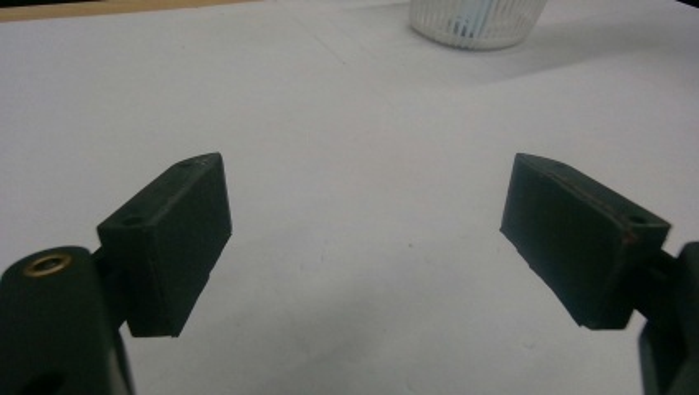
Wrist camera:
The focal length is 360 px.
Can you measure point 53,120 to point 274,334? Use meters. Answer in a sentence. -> From point 53,120 to point 274,334 it is 0.188 m.
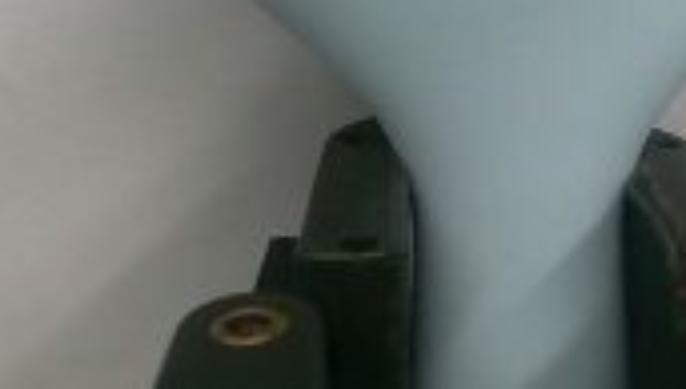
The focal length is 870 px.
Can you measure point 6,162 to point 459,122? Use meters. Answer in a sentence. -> From point 6,162 to point 459,122 it is 0.075 m.
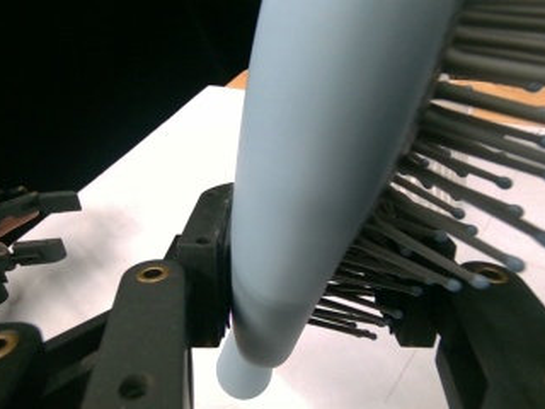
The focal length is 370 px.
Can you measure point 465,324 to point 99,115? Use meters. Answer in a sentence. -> From point 465,324 to point 99,115 it is 1.279 m.
